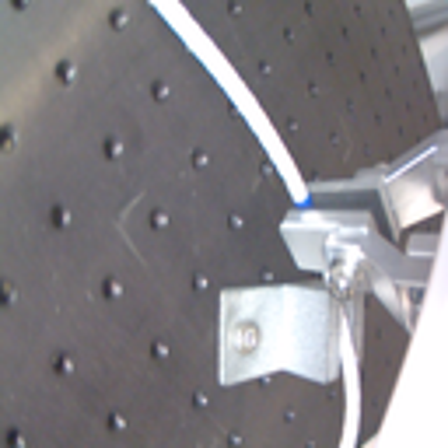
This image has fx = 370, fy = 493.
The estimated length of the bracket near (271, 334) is 47 mm.
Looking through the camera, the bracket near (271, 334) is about 157 mm away.
